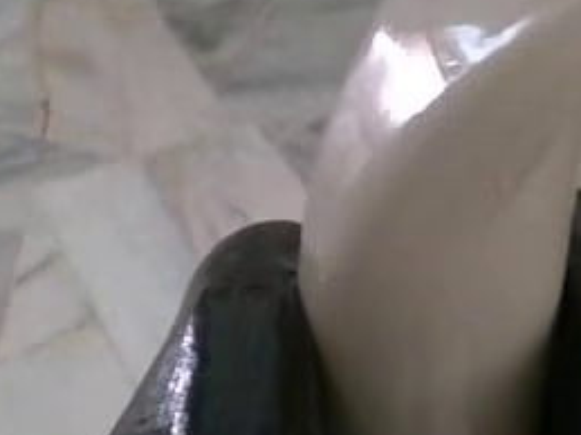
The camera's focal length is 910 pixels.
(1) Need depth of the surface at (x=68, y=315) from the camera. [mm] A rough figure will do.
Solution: Approx. 1012 millimetres.
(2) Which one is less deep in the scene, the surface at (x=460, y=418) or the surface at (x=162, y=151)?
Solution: The surface at (x=460, y=418).
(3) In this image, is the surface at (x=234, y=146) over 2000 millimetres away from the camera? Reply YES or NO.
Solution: NO.
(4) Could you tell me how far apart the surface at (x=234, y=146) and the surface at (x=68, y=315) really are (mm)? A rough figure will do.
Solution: Approx. 337 millimetres.
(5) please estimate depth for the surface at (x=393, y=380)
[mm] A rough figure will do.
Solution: Approx. 70 millimetres.
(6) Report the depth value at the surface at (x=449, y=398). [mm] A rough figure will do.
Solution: Approx. 71 millimetres.
